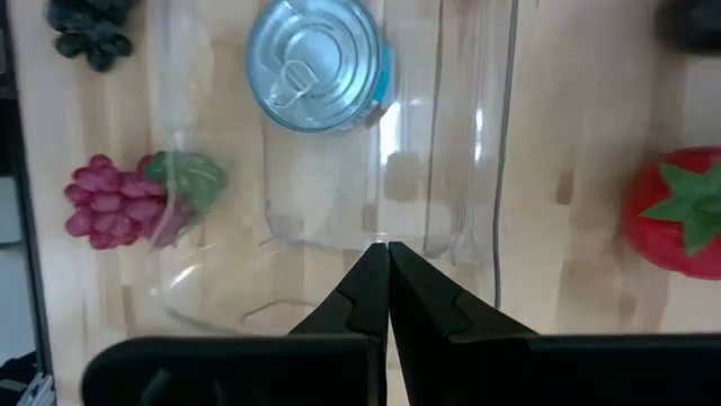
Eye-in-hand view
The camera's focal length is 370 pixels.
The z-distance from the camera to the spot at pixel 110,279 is 13 inches.
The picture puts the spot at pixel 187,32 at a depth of 11 inches.
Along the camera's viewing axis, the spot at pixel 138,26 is 11 inches out.
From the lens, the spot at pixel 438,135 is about 9 inches away.
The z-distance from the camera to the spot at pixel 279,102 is 9 inches.
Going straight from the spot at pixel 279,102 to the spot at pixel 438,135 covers 4 inches.
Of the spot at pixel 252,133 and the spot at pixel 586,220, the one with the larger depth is the spot at pixel 252,133.
